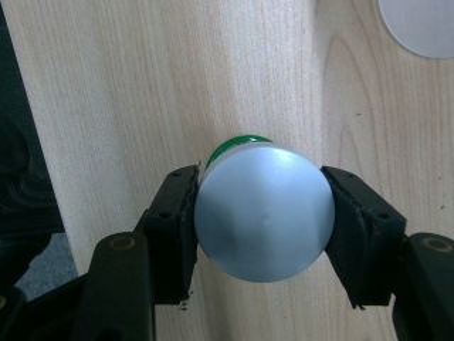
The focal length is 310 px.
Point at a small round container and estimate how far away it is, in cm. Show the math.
Location: (264, 203)
Edge pixels: (201, 186), (327, 241)
Size in the image = √((327 − 201)² + (241 − 186)²) = 137 px
Actual size ≈ 3.9 cm
Depth = focal length × actual size / size in the image = 310 × 3.9 / 137 = 8.8 cm
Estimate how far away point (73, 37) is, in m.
0.125
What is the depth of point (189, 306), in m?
0.149
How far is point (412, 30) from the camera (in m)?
0.128
